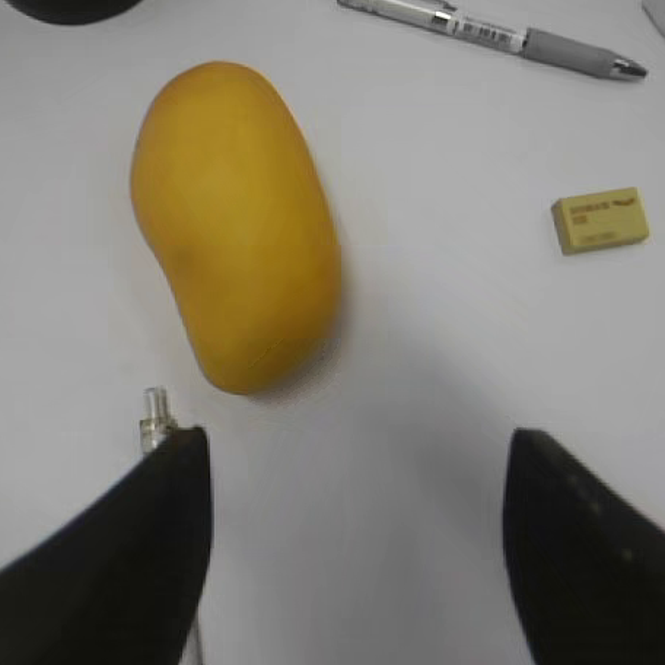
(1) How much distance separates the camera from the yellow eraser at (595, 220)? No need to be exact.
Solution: Estimated at 28 cm.
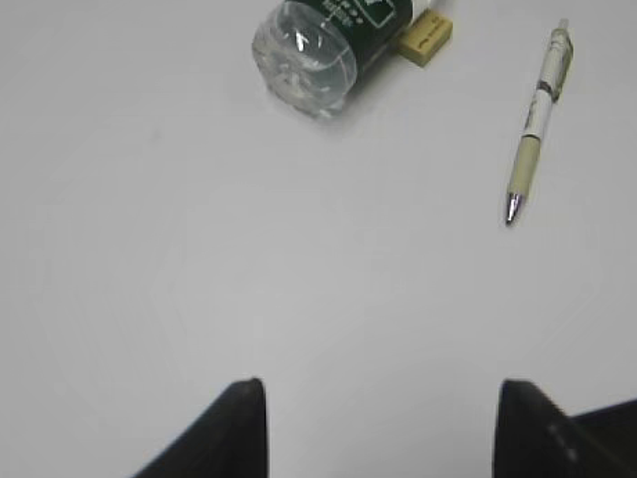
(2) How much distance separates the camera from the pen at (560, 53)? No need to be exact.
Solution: Estimated at 41 cm.
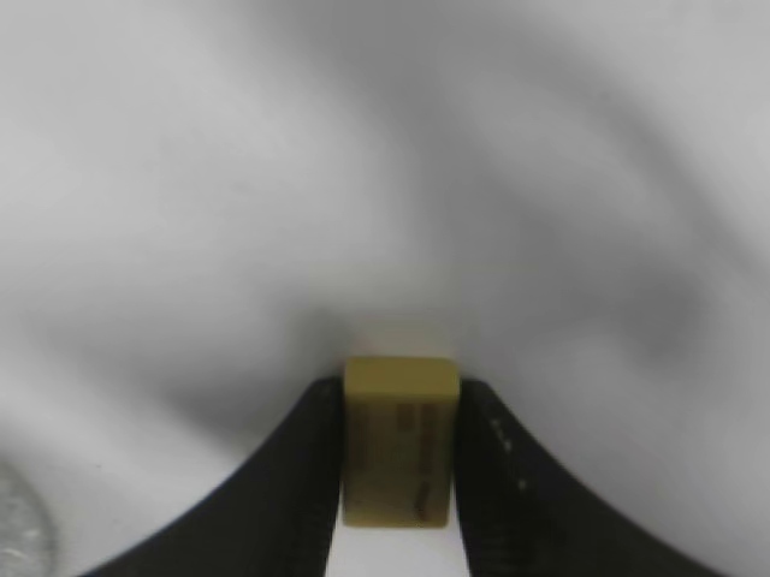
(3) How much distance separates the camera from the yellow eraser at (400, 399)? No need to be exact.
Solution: Estimated at 11 cm.
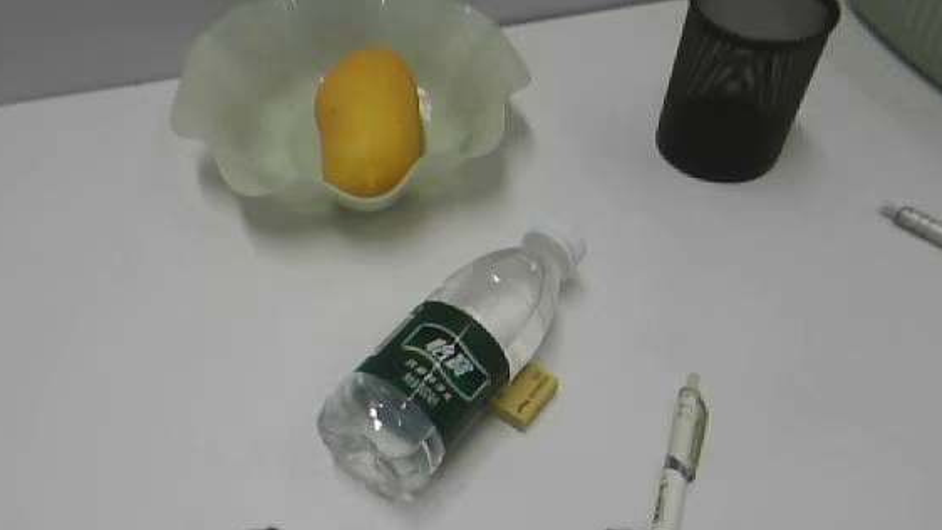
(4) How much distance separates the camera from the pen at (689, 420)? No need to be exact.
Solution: Estimated at 40 cm.
